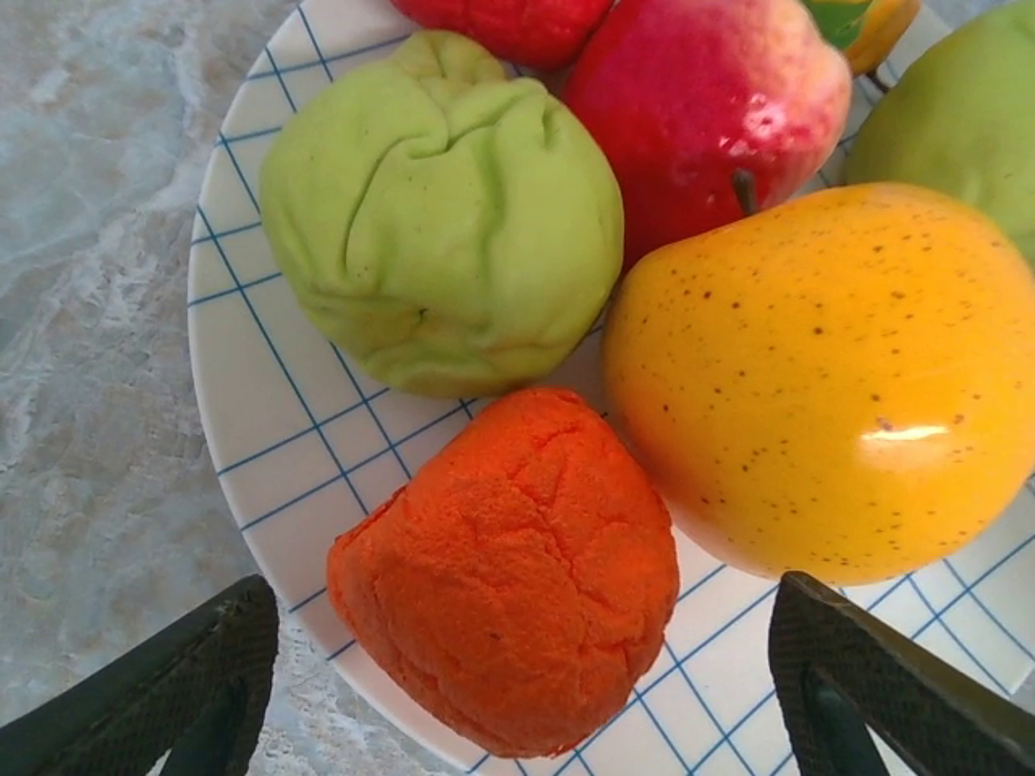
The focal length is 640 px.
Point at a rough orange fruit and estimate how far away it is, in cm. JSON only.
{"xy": [510, 566], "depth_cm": 9.0}
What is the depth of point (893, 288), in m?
0.09
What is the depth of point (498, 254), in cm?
10.1
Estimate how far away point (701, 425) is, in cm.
10.3
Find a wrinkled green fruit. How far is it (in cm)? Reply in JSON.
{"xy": [437, 210], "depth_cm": 9.9}
